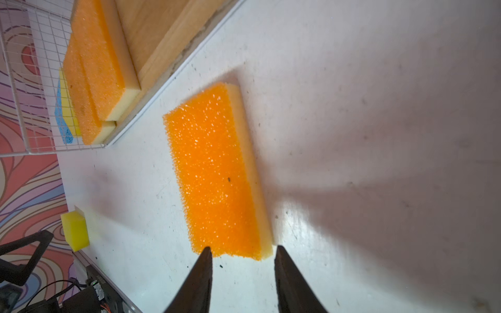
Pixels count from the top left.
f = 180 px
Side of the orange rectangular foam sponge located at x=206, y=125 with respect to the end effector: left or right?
Left
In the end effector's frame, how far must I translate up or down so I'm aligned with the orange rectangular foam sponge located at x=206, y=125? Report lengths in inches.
Up by 2.0 inches
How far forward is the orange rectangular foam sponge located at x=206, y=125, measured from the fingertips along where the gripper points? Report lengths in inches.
2.3 inches
